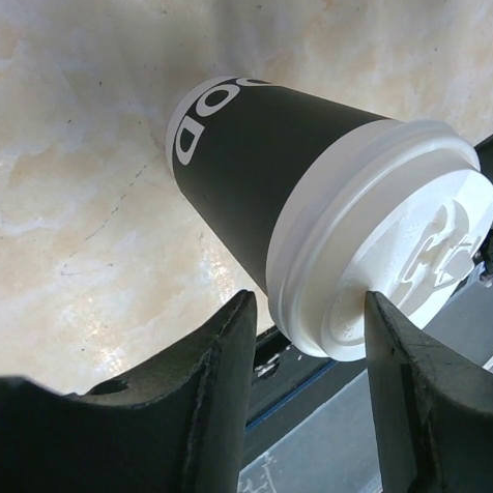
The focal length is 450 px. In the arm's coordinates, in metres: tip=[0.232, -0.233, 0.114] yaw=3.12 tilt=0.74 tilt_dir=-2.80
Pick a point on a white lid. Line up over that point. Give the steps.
White lid: pixel (390, 239)
Going straight down, the gripper lands at: (308, 302)
Offset right in the picture: about 0.012 m
Offset up in the picture: about 0.031 m
Picture right, in the arm's axes = (cos(yaw), sin(yaw)) = (cos(3.12), sin(3.12)) = (-1.000, 0.022)
Picture up, in the arm's axes = (-sin(yaw), cos(yaw)) = (-0.022, -1.000)
Move = offset right * picture right + offset up * picture up = 0.012 * (-1.000, 0.022) + 0.031 * (-0.022, -1.000) = (-0.013, -0.031) m
Goal = tip + move = (0.232, -0.233) + (-0.013, -0.031) = (0.219, -0.264) m
Length of the move = sqrt((-0.013)^2 + (-0.031)^2) = 0.034 m
Lined up to begin with (within 0.02 m)? 0.034 >= 0.02, so no
